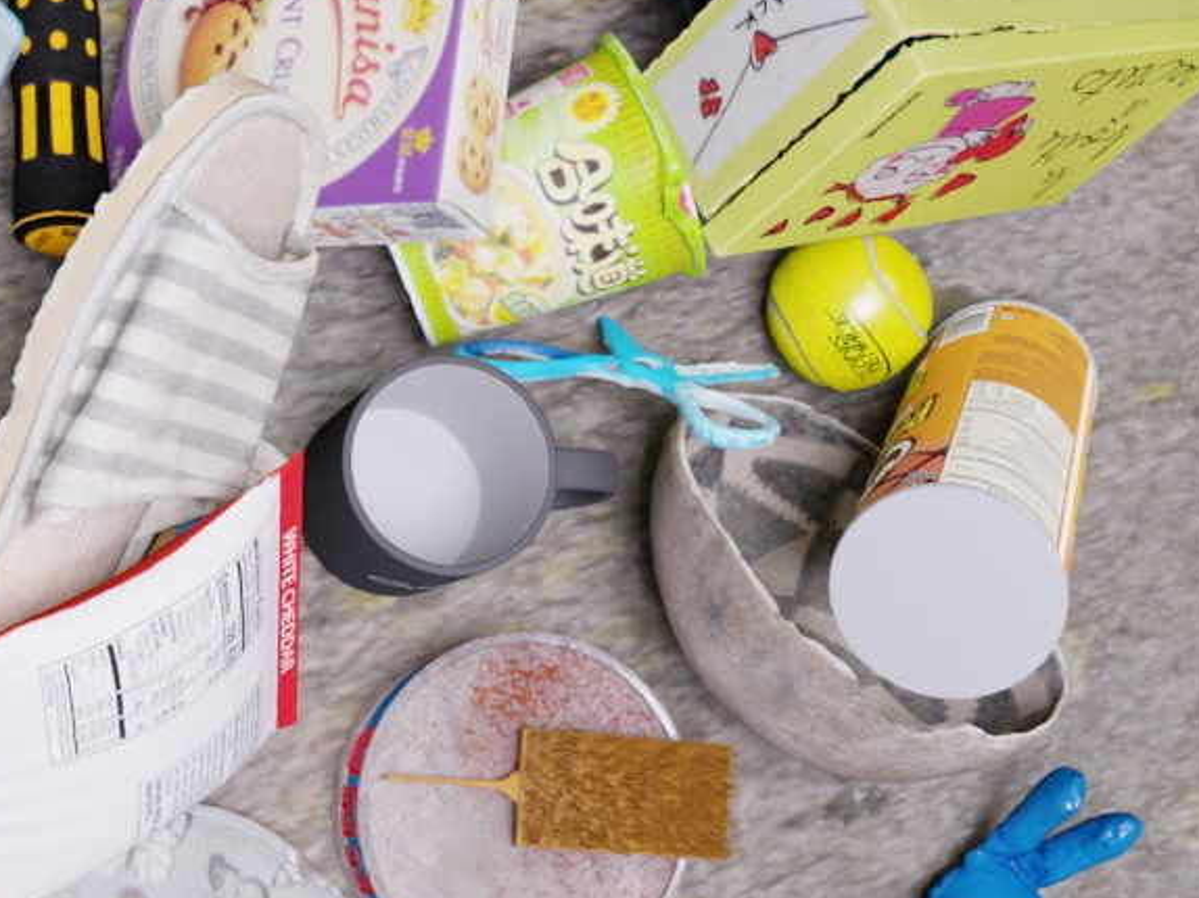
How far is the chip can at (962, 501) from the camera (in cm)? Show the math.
Edges: (992, 300), (939, 699)
Actual size parallel to the image plane ≈ 14.8 cm
Apparent size = √((992 - 939)² + (699 - 300)²) = 403 px
Focal length ≈ 1920 px
Depth = focal length · actual size / apparent size = 1920 · 14.8 / 403 = 70.5 cm
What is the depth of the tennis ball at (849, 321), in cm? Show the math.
Edges: (764, 312), (934, 312)
Actual size parallel to the image plane ≈ 6.9 cm
Apparent size = 934 - 764 = 170 px
Depth = focal length · actual size / apparent size = 1920 · 6.9 / 170 = 77.9 cm
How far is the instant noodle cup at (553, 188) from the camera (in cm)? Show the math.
Edges: (389, 248), (687, 166)
Actual size parallel to the image plane ≈ 11.7 cm
Apparent size = √((687 - 389)² + (248 - 166)²) = 309 px
Depth = focal length · actual size / apparent size = 1920 · 11.7 / 309 = 72.7 cm
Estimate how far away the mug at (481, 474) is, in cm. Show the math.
Edges: (310, 552), (540, 408)
Actual size parallel to the image plane ≈ 10.1 cm
Apparent size = √((540 - 310)² + (552 - 408)²) = 271 px
Depth = focal length · actual size / apparent size = 1920 · 10.1 / 271 = 71.6 cm
